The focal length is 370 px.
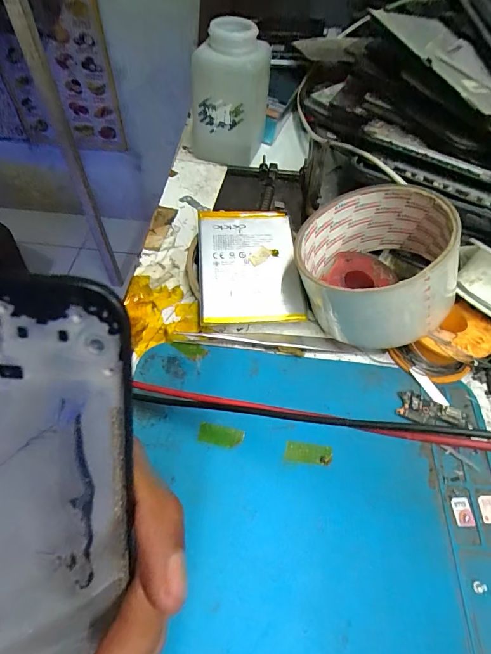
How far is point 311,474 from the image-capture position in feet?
0.620

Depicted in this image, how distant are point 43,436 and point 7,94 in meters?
1.588

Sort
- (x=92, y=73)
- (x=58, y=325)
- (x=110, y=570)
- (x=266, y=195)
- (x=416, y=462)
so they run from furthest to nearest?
1. (x=92, y=73)
2. (x=266, y=195)
3. (x=416, y=462)
4. (x=110, y=570)
5. (x=58, y=325)

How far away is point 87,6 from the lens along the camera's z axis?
108.5 centimetres

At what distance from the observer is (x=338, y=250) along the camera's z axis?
24.6 centimetres

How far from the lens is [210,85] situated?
12.50 inches

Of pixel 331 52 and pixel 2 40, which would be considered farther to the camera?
pixel 2 40

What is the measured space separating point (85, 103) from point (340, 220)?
142.2cm

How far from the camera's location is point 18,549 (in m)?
0.098

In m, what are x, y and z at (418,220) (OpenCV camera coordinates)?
(0.101, -0.062, 0.218)

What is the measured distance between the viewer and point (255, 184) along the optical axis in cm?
31.4

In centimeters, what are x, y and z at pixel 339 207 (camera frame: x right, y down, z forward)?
(5.6, -7.2, 22.5)

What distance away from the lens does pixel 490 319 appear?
0.214 meters

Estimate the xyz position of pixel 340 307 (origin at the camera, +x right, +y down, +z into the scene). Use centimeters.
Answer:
(4.9, -1.0, 19.2)

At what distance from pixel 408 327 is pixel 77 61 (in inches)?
58.06

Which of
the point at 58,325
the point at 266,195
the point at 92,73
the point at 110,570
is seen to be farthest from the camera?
the point at 92,73

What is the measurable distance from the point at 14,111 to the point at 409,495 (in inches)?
64.31

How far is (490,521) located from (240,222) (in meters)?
0.218

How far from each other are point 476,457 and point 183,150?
33.1 centimetres

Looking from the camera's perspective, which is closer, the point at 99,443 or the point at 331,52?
the point at 99,443

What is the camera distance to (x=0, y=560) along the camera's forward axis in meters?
0.099

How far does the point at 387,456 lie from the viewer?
193 millimetres

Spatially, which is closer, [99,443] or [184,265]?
[99,443]
